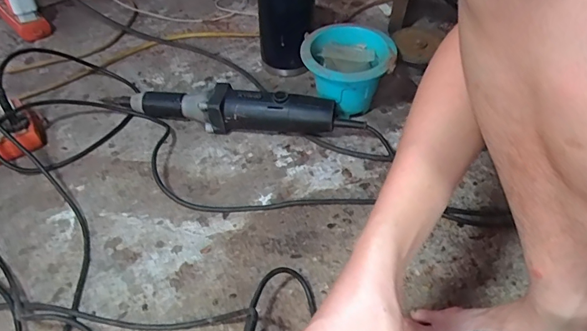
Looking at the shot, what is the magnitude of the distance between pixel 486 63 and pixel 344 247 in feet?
1.22

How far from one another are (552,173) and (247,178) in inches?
17.82

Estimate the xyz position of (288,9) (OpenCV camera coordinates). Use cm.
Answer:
(-0.8, -26.4, 72.7)

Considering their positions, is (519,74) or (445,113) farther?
(445,113)

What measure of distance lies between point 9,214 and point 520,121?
2.139 ft

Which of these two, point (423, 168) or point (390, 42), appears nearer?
point (423, 168)

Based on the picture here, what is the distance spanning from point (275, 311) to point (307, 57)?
38.3 cm

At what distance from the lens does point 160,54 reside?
885 millimetres

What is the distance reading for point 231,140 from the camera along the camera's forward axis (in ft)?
2.33

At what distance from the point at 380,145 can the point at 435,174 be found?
0.37m

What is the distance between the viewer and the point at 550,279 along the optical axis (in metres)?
0.33

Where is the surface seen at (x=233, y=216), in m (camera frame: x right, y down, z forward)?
(-0.083, 0.071, 0.597)

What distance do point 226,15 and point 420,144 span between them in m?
0.77

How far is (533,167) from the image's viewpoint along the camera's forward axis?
25.8 centimetres

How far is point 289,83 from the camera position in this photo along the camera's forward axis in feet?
2.67

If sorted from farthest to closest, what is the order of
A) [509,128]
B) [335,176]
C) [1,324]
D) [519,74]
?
[335,176]
[1,324]
[509,128]
[519,74]

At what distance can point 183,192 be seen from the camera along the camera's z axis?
630mm

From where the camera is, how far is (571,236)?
0.28 meters

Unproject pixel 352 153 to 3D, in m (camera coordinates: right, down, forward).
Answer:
(0.093, -0.019, 0.676)

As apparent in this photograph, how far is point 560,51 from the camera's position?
0.19 metres

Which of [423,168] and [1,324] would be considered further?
[1,324]

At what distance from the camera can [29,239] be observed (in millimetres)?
580

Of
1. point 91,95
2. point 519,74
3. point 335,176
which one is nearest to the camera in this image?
point 519,74
